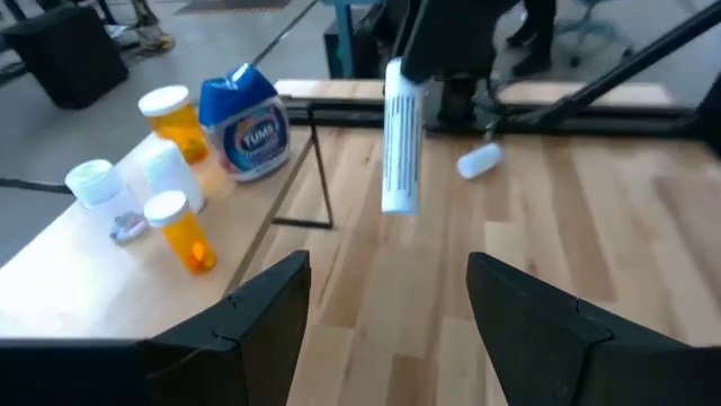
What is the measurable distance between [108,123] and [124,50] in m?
1.531

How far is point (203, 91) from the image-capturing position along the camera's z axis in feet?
0.942

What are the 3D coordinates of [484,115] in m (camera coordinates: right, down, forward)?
(0.203, -0.150, 0.604)

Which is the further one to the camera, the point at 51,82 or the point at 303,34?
the point at 303,34

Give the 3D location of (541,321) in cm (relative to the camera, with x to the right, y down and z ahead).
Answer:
(3.5, 2.3, 7.2)

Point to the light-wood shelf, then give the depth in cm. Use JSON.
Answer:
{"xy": [79, 254], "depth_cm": 29.0}

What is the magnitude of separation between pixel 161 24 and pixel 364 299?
16.505 feet

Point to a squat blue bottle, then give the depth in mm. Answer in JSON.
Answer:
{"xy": [245, 125], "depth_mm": 299}

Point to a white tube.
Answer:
(400, 139)

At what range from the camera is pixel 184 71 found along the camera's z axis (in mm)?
3204

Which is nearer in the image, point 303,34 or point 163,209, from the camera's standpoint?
point 163,209

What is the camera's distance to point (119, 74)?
10.275 ft

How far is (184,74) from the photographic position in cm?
314.5

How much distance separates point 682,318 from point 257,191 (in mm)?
430

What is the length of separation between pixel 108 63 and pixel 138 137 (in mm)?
1067

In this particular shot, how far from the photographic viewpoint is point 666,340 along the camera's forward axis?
0.207ft

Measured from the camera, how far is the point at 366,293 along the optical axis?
1.356 ft

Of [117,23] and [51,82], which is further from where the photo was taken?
[117,23]

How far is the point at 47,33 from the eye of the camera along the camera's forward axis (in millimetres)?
2558

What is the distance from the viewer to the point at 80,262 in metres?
0.284
